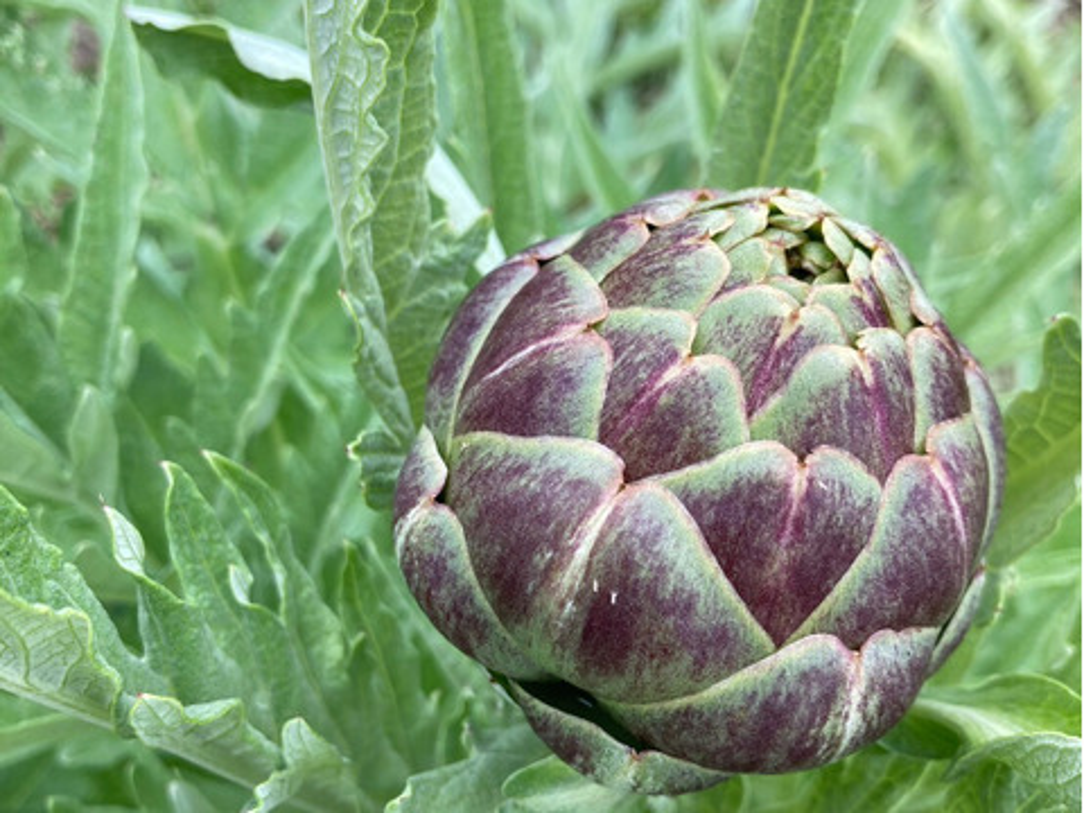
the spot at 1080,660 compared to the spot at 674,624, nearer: spot at 674,624
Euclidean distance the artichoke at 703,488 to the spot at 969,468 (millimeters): 48
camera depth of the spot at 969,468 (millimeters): 404
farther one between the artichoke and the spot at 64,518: spot at 64,518
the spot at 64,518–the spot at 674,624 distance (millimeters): 182
